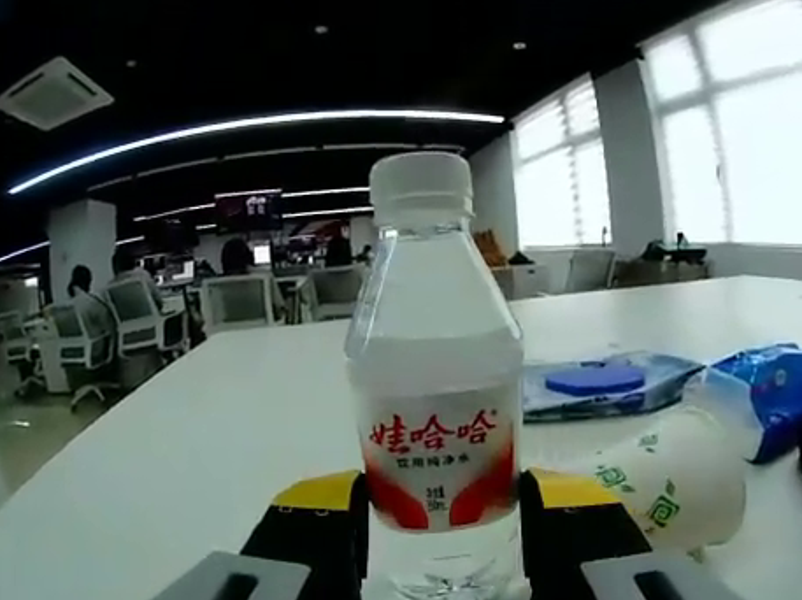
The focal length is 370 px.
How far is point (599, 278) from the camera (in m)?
2.536
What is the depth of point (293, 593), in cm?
4.8
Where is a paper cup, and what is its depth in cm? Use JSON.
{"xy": [676, 474], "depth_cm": 11.8}
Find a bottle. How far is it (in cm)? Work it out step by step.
Location: (434, 339)
Edge pixels: (351, 386), (520, 386)
Size in pixels = 520 − 351 = 169 px
True size ≈ 4.4 cm
Distance = focal length × true size / size in pixels = 370 × 4.4 / 169 = 9.6 cm
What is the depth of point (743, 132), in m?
1.716
